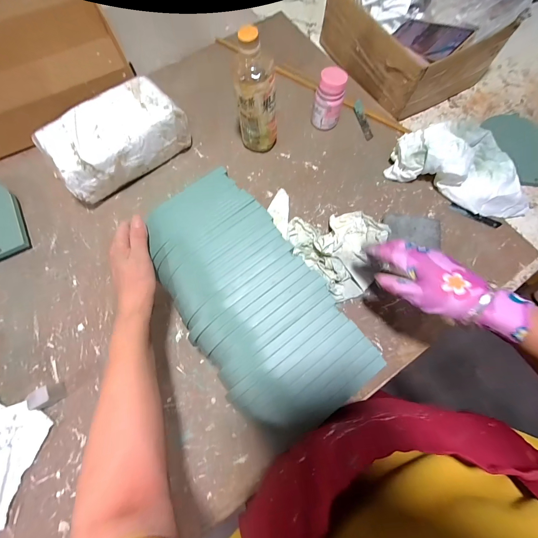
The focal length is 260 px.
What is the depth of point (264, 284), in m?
0.307
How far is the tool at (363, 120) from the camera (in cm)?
58.1
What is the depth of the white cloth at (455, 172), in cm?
49.2
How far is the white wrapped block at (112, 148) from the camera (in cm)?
50.6
